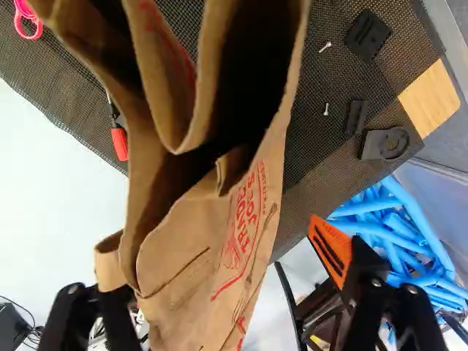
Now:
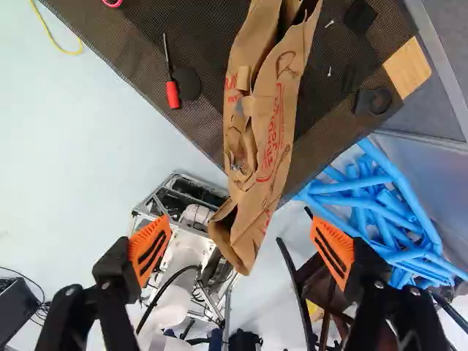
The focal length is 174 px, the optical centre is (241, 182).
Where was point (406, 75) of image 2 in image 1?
[428, 109]
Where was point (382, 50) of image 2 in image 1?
[397, 78]
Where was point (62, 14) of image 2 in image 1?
out of view
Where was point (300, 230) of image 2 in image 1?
[301, 252]
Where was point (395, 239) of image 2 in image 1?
[404, 263]
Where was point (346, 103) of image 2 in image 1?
[349, 146]
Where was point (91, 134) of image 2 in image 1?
[68, 159]
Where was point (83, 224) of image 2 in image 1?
[67, 252]
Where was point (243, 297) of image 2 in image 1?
hidden
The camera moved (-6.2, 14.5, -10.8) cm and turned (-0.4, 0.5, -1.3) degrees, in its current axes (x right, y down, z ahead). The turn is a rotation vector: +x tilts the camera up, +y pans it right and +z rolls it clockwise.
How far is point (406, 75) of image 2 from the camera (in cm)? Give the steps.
Match in image 1: (428, 109)
Lens distortion: too large to triangulate
Depth ≈ 45.2 cm
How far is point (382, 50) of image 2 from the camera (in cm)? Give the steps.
Match in image 1: (397, 78)
Lens distortion: too large to triangulate
Depth ≈ 43.0 cm
